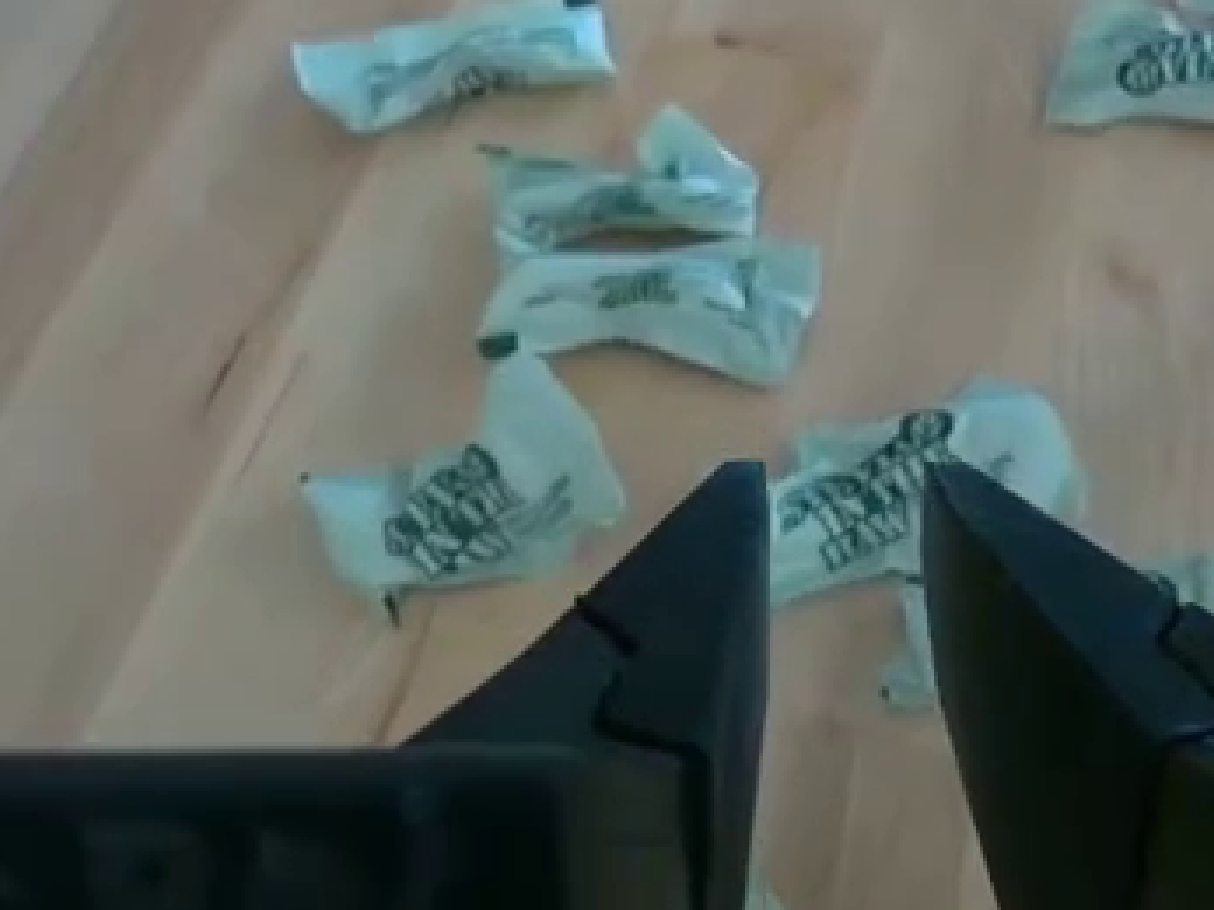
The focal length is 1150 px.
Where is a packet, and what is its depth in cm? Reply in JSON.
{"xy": [474, 516], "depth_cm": 17.8}
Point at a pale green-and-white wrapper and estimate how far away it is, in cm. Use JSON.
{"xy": [421, 68], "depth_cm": 22.2}
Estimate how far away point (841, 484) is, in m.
0.18
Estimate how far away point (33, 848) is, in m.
0.03
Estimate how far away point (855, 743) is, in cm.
16.8
